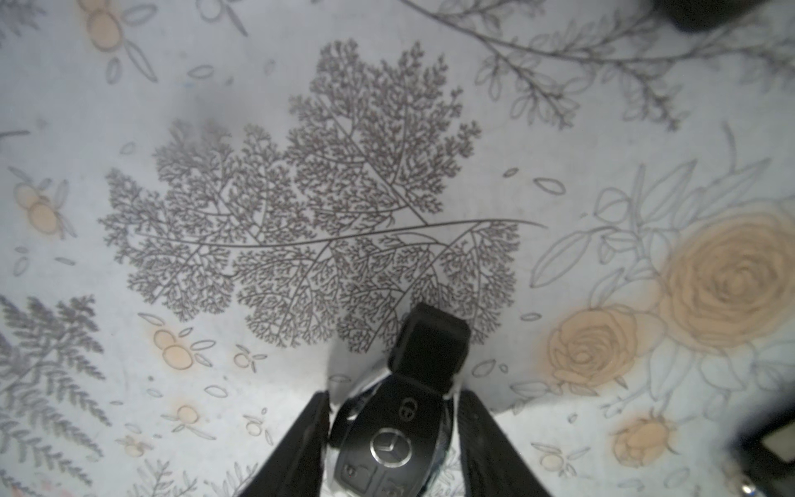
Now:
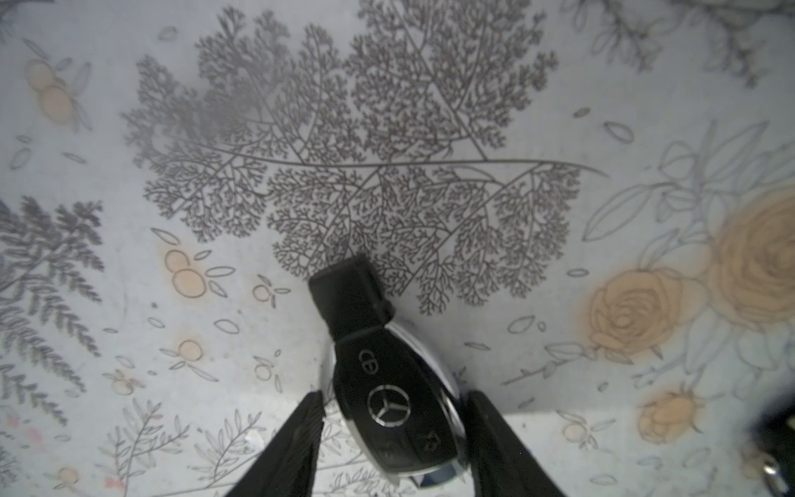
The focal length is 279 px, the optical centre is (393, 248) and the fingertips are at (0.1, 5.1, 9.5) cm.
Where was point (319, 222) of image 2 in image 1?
[283, 294]
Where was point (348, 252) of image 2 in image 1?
[313, 317]
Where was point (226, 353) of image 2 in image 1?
[219, 414]
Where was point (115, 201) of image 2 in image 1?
[105, 294]
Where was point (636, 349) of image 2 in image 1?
[599, 382]
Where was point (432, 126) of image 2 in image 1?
[372, 200]
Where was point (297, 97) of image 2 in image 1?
[247, 189]
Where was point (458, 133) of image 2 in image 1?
[397, 204]
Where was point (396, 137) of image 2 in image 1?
[341, 213]
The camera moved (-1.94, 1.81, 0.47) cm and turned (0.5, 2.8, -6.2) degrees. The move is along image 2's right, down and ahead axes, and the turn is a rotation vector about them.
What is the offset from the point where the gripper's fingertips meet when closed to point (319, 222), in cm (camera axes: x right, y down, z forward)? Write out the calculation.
Same point in image 1: (283, 294)
Lens distortion: small
Corrected for the turn = (283, 294) rotated by (-0.5, -2.8, 6.2) degrees = (262, 284)
Shift in y = 284 − 222 = 62 px
Pixels from centre = 284 − 248 = 36 px
Depth = (focal length × move down − pixels from centre × move ahead) / shift = (279 × 1.81 − 36 × 0.47) / 62 = (504.99 − 16.92) / 62 = 488.07 / 62 = 7.9 cm
Right of the camera = (x − centre x) × depth / focal length = (319 − 393) × 7.9 / 279 = -2.1 cm
Down from the camera = (y − centre y) × depth / focal length = (222 − 248) × 7.9 / 279 = -0.7 cm
From the fingertips = (right, down, depth) − fingertips = (-2.1, -0.7, 7.9) − (0.1, 5.1, 9.5) = (-2.2, -5.8, -1.6) cm
Between the fingers? no
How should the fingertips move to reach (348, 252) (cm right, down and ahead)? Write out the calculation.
Same point in image 1: (313, 317)
Lens distortion: small
Corrected for the turn = (313, 317) rotated by (-0.5, -2.8, 6.2) degrees = (291, 311)
Shift in y = 311 − 252 = 59 px
Pixels from centre = 311 − 248 = 63 px
Depth = (focal length × move down − pixels from centre × move ahead) / shift = (279 × 1.81 − 63 × 0.47) / 59 = (504.99 − 29.61) / 59 = 475.38 / 59 = 8.1 cm
Right of the camera = (x − centre x) × depth / focal length = (348 − 393) × 8.1 / 279 = -1.3 cm
Down from the camera = (y − centre y) × depth / focal length = (252 − 248) × 8.1 / 279 = 0.1 cm
From the fingertips = (right, down, depth) − fingertips = (-1.3, 0.1, 8.1) − (0.1, 5.1, 9.5) = (-1.4, -5.0, -1.4) cm
Between the fingers? no
